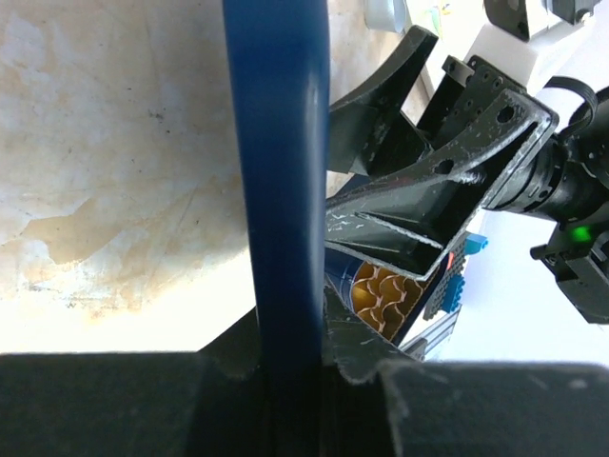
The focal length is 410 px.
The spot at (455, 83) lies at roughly 24.4 centimetres from the camera.
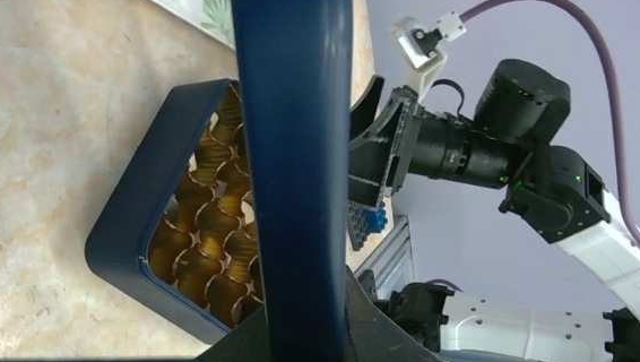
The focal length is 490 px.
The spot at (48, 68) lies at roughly 32.8 centimetres from the camera.
